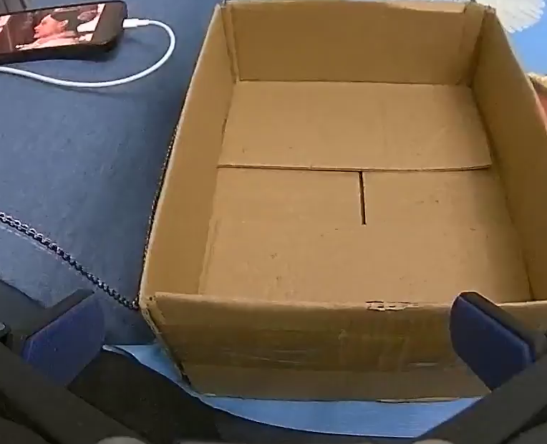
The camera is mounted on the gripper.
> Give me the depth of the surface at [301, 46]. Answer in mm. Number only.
541
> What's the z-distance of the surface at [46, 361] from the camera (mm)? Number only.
106
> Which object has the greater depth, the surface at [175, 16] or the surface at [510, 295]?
surface at [175, 16]
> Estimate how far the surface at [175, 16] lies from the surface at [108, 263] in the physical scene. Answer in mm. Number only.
282
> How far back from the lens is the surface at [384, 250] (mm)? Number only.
433
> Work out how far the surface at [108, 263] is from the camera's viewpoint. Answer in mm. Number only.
378
